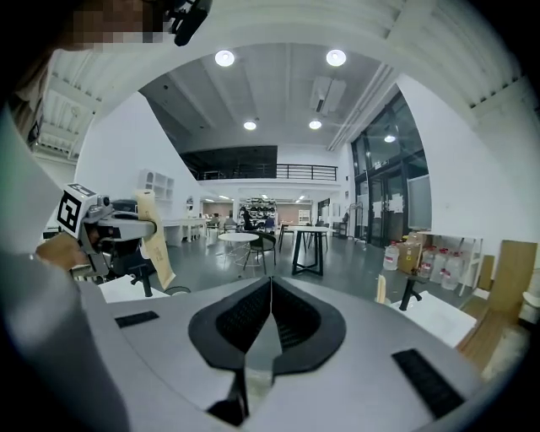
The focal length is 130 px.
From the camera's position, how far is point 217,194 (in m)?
7.05

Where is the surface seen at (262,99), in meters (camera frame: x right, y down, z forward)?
(-0.445, -5.088, 4.487)

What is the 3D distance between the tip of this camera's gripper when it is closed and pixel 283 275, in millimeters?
2009

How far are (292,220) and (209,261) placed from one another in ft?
23.23

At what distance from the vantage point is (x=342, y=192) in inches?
228.74

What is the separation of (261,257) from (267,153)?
6289mm

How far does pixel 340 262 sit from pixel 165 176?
4.73 m

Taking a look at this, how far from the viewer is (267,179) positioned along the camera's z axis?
6.17 meters

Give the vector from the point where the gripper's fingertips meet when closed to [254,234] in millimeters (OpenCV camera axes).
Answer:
(-241, 220, 1576)

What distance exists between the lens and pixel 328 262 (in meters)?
2.44

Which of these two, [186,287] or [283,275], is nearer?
[186,287]

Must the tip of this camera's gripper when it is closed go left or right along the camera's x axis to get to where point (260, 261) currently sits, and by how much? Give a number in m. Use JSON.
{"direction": "left", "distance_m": 0.248}

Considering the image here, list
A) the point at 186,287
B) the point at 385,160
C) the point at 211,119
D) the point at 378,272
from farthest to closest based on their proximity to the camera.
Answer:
1. the point at 211,119
2. the point at 385,160
3. the point at 378,272
4. the point at 186,287

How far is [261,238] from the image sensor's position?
1.95 meters

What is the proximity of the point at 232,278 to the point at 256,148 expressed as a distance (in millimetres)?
7109

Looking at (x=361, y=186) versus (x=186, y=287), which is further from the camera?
(x=361, y=186)

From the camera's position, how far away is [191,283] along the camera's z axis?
1.40m

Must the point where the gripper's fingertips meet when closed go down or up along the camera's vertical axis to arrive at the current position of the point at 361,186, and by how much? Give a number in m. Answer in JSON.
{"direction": "up", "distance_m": 1.242}

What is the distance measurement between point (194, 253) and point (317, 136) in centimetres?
754.1

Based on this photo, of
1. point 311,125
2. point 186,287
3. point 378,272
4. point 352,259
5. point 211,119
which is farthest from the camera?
point 211,119

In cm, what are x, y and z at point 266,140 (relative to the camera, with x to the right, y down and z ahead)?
(-36.0, -401.4, 628.8)

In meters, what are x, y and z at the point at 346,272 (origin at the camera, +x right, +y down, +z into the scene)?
(1.259, 1.000, 1.892)

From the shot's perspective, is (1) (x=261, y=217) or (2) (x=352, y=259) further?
(1) (x=261, y=217)

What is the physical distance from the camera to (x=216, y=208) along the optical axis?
777.3 cm

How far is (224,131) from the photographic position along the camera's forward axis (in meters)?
6.21

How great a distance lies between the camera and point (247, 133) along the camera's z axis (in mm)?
6226

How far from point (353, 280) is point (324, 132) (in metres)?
6.91
